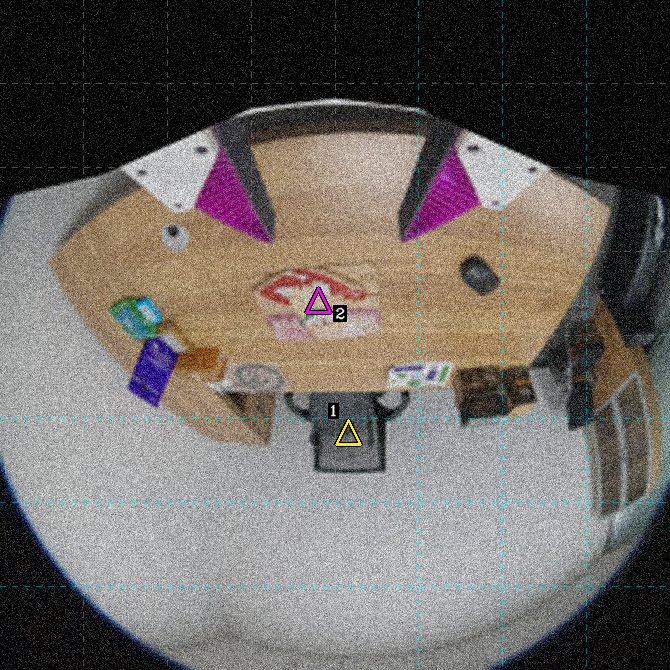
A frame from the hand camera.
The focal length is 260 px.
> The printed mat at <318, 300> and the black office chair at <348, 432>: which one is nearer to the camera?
the printed mat
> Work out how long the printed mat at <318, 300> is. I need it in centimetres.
26.6 cm
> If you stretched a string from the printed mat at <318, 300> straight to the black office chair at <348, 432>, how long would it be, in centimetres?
97.7 cm
